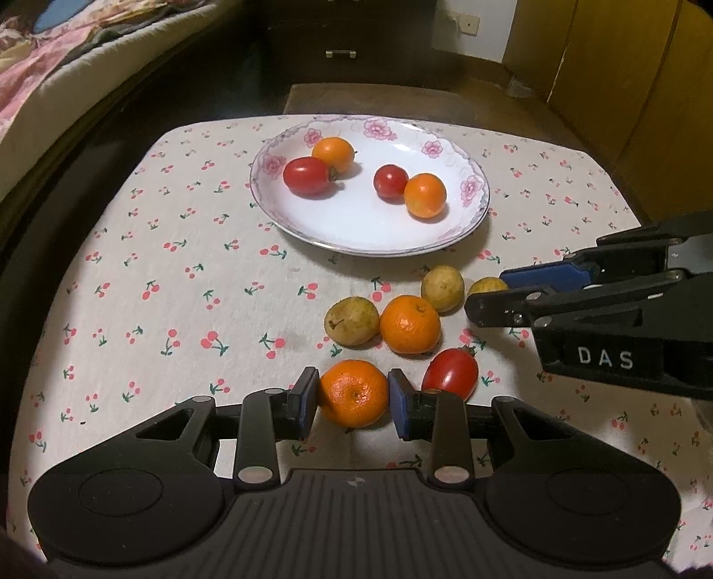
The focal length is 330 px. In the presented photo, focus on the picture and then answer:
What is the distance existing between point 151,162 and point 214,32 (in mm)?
494

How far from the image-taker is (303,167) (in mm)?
238

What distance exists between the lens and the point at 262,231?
0.789 feet

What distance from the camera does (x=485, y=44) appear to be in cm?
105.0

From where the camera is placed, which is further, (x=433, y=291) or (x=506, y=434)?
(x=433, y=291)

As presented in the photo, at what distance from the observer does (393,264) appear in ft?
0.755

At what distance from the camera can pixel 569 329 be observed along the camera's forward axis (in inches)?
3.62

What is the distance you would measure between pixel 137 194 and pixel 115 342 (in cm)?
16.2

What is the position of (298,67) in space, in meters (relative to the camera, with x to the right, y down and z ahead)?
(-0.180, -0.737, 0.856)

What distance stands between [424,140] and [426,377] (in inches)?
8.83

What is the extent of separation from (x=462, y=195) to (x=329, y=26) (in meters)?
0.896

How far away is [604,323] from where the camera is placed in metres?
0.085

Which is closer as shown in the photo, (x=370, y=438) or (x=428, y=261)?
(x=370, y=438)

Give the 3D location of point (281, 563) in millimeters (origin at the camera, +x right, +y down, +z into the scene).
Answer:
(-11, 40, 38)

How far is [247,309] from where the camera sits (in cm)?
20.4

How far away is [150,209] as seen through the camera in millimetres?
251

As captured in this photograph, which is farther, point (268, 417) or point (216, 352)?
point (216, 352)
